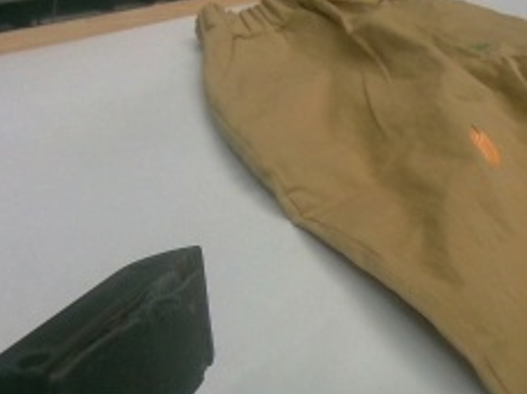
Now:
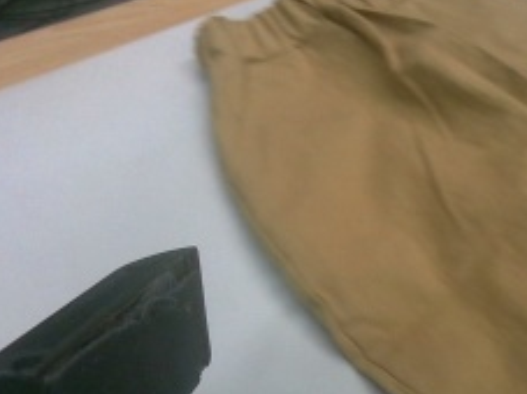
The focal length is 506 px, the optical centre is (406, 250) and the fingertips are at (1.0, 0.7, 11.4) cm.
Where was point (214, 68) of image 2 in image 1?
[208, 38]
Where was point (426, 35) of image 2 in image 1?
[376, 11]
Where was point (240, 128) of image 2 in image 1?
[225, 76]
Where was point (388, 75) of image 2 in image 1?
[345, 39]
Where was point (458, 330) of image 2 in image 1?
[376, 201]
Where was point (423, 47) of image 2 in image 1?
[373, 18]
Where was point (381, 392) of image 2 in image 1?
[309, 235]
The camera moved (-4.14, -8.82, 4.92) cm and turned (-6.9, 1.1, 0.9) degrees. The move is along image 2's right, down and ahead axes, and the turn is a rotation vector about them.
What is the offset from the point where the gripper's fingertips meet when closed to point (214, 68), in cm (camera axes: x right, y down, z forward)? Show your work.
Match in image 1: (208, 38)
Lens distortion: small
Without the rotation = (208, 38) rotated by (6.9, -1.1, -0.9) degrees = (180, -36)
Parallax in y = -36 - 68 = -104 px
Pixels from centre = -36 - 250 = -286 px
Depth = (focal length * move down - pixels from centre * move ahead) / parallax = (506 * (-8.82) - (-286) * 4.92) / (-104) = (-4462.92 - (-1407.12)) / (-104) = -3055.8 / (-104) = 29.4 cm
Right of the camera ~ -11.2 cm
Down from the camera ~ -10.7 cm
From the fingertips = (right, down, depth) - fingertips = (-11.2, -10.7, 29.4) - (1.0, 0.7, 11.4) = (-12.2, -11.4, 18.0) cm
Would the fingertips close on that exact spot? no
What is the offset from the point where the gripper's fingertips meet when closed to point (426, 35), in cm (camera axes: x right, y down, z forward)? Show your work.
Match in image 1: (376, 11)
Lens distortion: small
Without the rotation = (376, 11) rotated by (6.9, -1.1, -0.9) degrees = (359, -68)
Parallax in y = -68 - 35 = -103 px
Pixels from centre = -68 - 250 = -318 px
Depth = (focal length * move down - pixels from centre * move ahead) / parallax = (506 * (-8.82) - (-318) * 4.92) / (-103) = (-4462.92 - (-1564.56)) / (-103) = -2898.36 / (-103) = 28.1 cm
Right of the camera = (x - centre x) * depth / focal length = (426 - 406) * 28.1 / 506 = 1.1 cm
Down from the camera = (y - centre y) * depth / focal length = (35 - 250) * 28.1 / 506 = -11.9 cm
From the fingertips = (right, down, depth) - fingertips = (1.1, -11.9, 28.1) - (1.0, 0.7, 11.4) = (0.1, -12.6, 16.7) cm
Would the fingertips close on that exact spot? no
